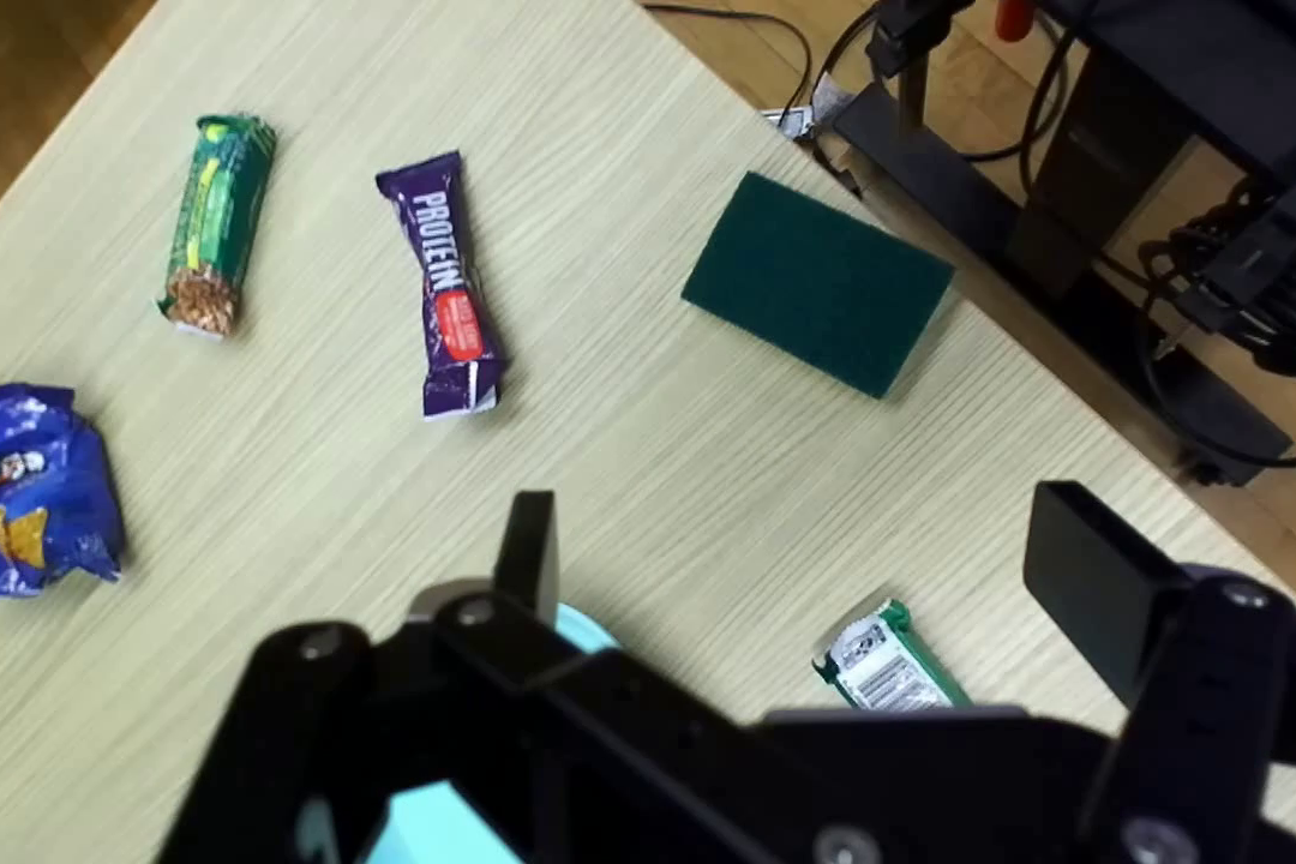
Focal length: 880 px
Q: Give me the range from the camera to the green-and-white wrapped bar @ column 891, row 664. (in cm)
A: 38.1 cm
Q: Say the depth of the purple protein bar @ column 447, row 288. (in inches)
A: 17.8 in
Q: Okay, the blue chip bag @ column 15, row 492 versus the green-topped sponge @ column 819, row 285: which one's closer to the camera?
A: The green-topped sponge
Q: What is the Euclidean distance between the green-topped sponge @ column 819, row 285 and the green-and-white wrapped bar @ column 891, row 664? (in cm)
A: 17.3 cm
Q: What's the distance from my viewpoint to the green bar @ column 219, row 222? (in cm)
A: 50.8 cm
